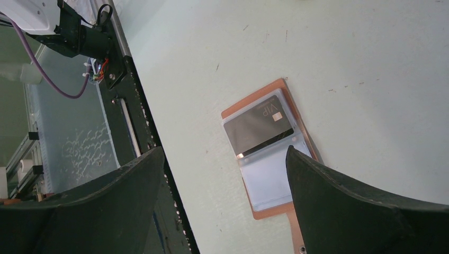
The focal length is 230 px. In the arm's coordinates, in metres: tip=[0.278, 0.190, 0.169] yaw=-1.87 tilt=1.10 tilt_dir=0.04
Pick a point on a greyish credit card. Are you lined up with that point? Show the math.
Greyish credit card: pixel (261, 126)
Spot straight below the gripper: (295, 152)
Gap right in the picture ≈ -0.040 m
Gap up in the picture ≈ 0.034 m
Picture right, in the arm's axes = (cos(yaw), sin(yaw)) = (cos(-1.87), sin(-1.87)) = (-0.295, -0.956)
Picture up, in the arm's axes = (-sin(yaw), cos(yaw)) = (0.956, -0.295)
Move = gap right * picture right + gap up * picture up = -0.040 * (-0.295, -0.956) + 0.034 * (0.956, -0.295) = (0.044, 0.028) m
Goal = tip + move = (0.278, 0.190) + (0.044, 0.028) = (0.322, 0.218) m
Distance to move = sqrt(0.044^2 + 0.028^2) = 0.052 m
Lined up (within 0.02 m)? 0.052 >= 0.02, so no
